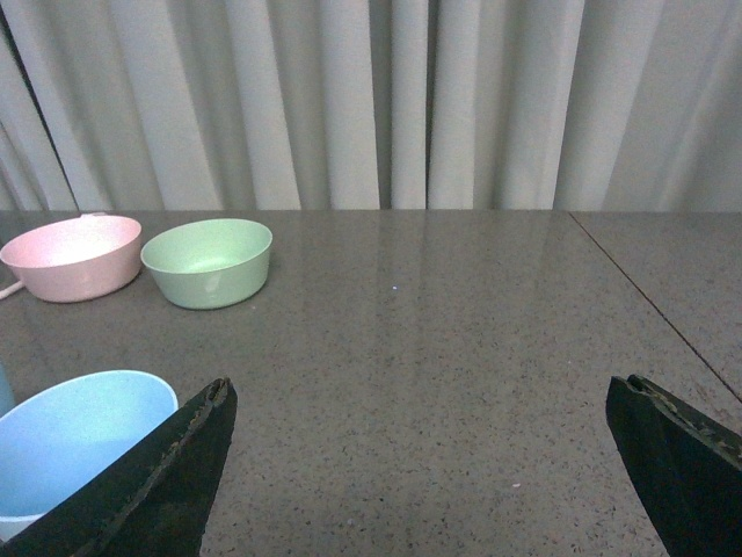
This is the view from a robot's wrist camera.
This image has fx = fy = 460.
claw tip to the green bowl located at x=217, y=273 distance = 31.5 cm
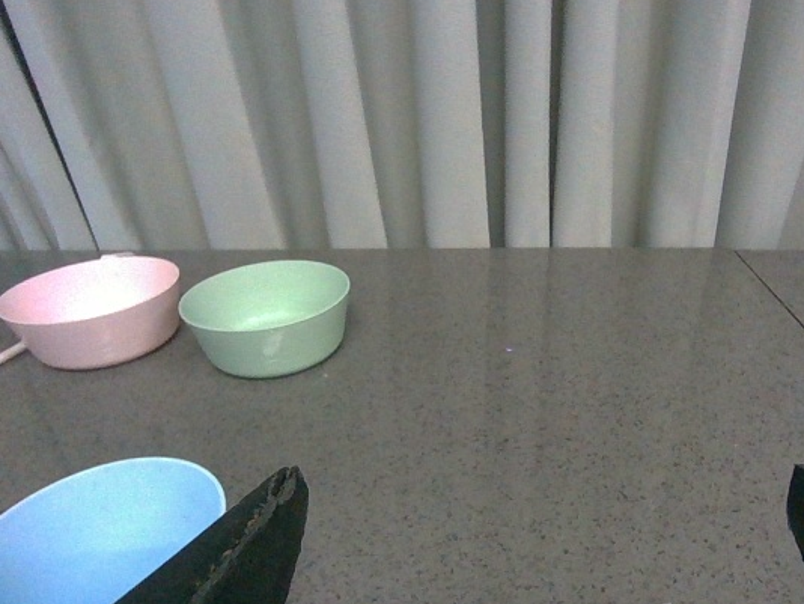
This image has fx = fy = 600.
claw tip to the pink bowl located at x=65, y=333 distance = 41.1 cm
